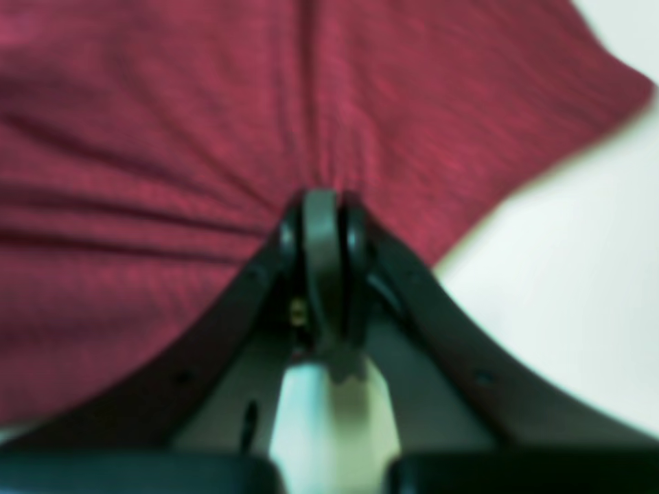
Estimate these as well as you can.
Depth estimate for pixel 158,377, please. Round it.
Approximately 6cm
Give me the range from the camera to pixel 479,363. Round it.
Approximately 6cm
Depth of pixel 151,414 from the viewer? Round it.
Approximately 5cm
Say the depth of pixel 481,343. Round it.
Approximately 6cm
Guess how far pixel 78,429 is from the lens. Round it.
Approximately 5cm
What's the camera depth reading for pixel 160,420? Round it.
Approximately 5cm
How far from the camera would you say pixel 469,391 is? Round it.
Approximately 5cm
